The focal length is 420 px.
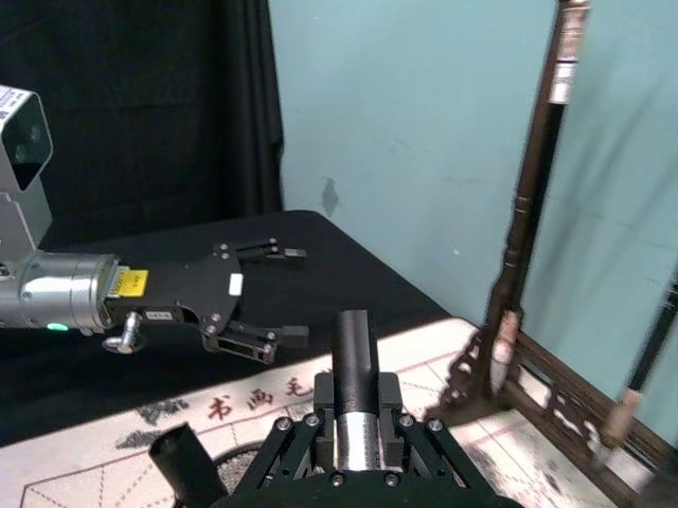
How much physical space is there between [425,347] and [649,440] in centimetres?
24.9

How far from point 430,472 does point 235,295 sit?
0.731 feet

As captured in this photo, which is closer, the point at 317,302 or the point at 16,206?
the point at 16,206

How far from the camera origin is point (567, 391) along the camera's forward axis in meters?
0.28

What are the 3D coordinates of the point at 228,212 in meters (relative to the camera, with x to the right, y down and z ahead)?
(-0.256, -0.100, 0.991)

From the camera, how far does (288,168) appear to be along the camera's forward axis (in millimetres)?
959

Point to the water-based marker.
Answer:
(359, 395)

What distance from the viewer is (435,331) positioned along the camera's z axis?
1.605 feet

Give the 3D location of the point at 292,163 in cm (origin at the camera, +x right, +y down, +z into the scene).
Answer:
(-9.7, -20.3, 93.3)

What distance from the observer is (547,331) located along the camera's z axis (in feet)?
1.36

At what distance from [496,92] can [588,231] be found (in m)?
0.17

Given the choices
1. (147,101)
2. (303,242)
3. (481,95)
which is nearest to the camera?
(481,95)

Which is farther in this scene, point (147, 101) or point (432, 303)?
point (147, 101)

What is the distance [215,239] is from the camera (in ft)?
2.40

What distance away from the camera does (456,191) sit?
0.50m

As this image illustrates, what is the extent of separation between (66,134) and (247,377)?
62.0cm

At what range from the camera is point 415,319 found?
0.52 meters

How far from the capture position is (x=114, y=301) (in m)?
0.31
